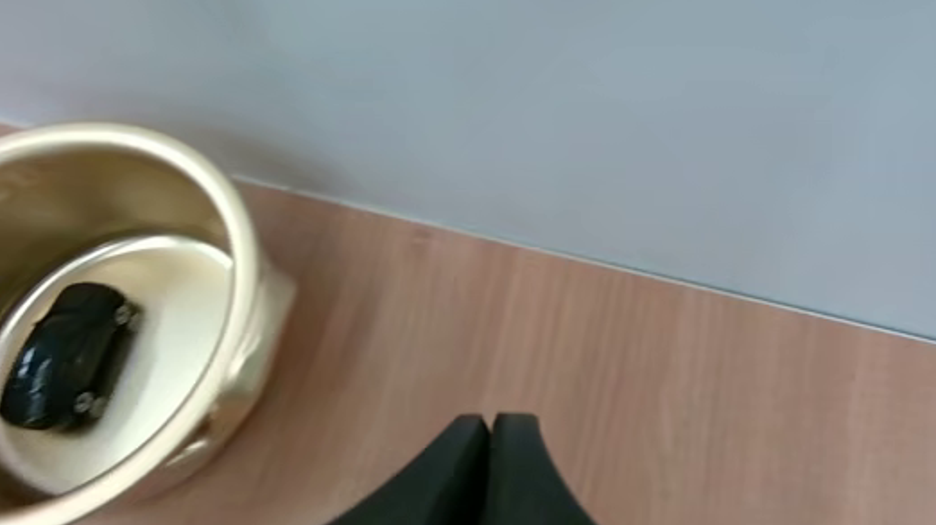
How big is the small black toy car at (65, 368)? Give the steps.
Real size ≈ 6.4 cm
Endpoints: (43, 428), (97, 284)
Size in the image = √((97 - 43)² + (428 - 284)²) = 154 px
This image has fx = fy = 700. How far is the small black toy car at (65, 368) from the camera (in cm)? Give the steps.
Depth = focal length × real size / size in the image = 700 × 6.4 / 154 = 29.1 cm
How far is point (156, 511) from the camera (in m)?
0.29
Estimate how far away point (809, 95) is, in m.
0.20
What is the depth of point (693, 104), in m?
0.22
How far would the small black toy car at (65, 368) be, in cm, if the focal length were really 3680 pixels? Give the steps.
Depth = focal length × real size / size in the image = 3680 × 6.4 / 154 = 152.9 cm
